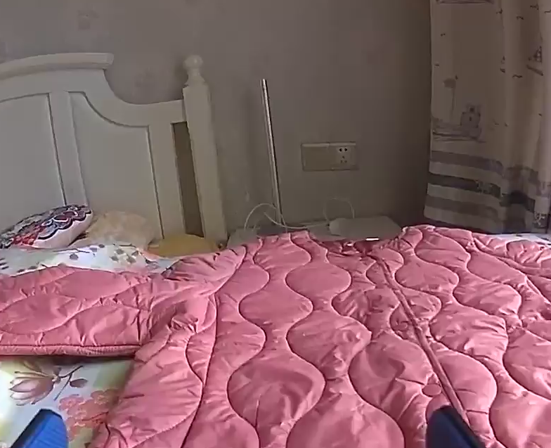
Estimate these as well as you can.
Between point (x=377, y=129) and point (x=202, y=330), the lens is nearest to point (x=202, y=330).
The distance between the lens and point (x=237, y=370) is 14in.
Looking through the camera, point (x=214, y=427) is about 11in away.
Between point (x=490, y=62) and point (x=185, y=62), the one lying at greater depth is point (x=185, y=62).
